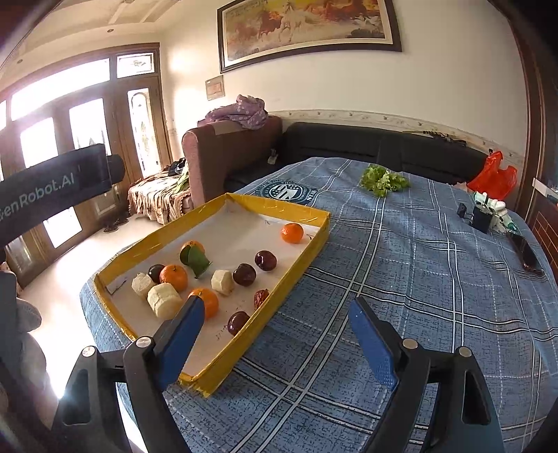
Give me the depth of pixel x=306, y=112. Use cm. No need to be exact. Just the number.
169
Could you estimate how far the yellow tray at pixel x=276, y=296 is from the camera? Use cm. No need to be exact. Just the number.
21
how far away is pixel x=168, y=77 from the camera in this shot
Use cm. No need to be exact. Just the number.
222
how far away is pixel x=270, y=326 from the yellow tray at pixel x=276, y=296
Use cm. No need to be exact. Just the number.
4
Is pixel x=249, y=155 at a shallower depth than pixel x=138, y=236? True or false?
true
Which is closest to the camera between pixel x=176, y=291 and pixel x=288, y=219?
pixel x=176, y=291
